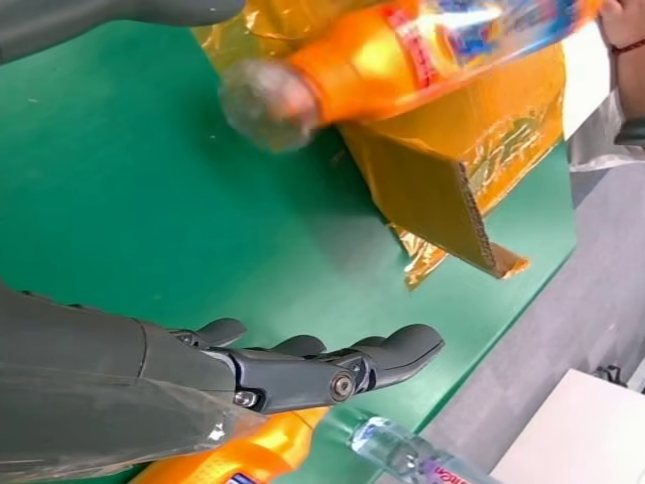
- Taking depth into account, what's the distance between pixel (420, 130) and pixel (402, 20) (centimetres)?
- roughly 14.9 cm
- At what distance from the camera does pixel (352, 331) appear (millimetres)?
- roughly 396 mm
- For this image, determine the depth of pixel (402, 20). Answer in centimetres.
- roughly 22.3 cm
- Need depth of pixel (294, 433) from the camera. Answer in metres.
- roughly 0.302 m
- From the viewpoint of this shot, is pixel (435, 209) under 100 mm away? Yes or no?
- no
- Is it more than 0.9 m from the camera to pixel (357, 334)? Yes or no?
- no
